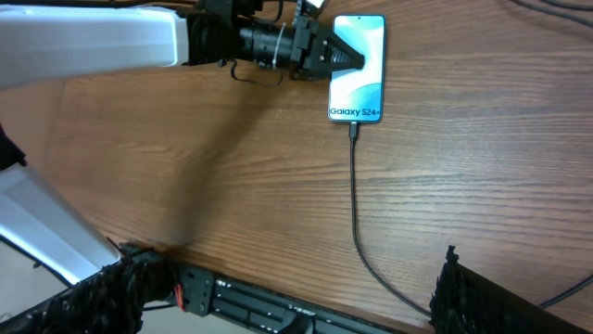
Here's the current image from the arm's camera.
distance from camera to the surface at (283, 297)? Give it in meters. roughly 0.434 metres
How far from the camera would you say the surface at (494, 91) is? Give it in meters. roughly 0.378 metres
Depth reading at the surface at (125, 132)? Give it in meters. roughly 0.678 metres
What is the distance between the camera and the surface at (467, 144)? Give it in meters. roughly 0.381 metres
